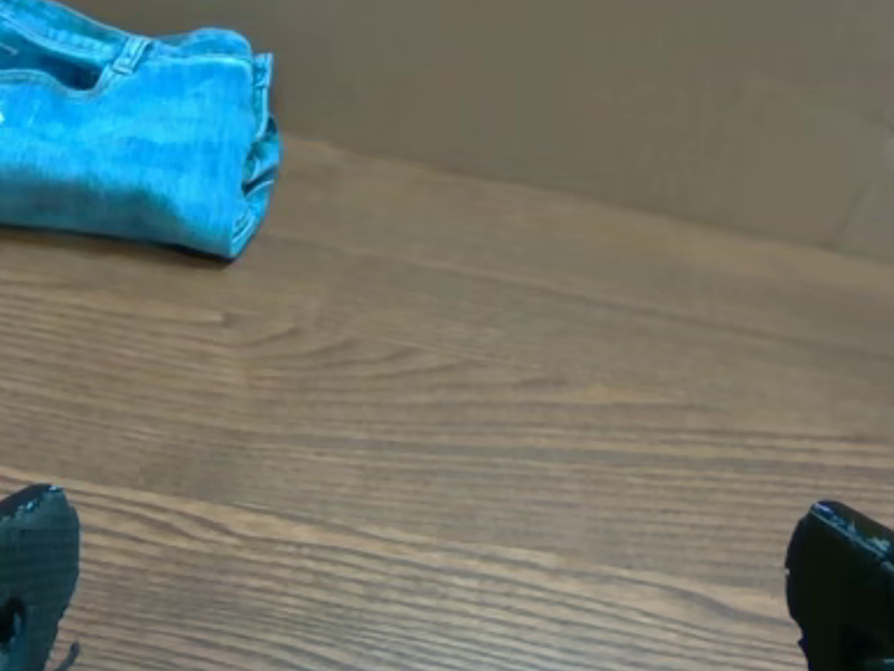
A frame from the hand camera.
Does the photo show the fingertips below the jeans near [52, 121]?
yes
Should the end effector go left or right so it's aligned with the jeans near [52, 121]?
left
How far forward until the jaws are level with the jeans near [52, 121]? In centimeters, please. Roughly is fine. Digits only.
35
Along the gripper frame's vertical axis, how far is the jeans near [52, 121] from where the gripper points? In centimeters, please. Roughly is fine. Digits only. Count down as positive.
4
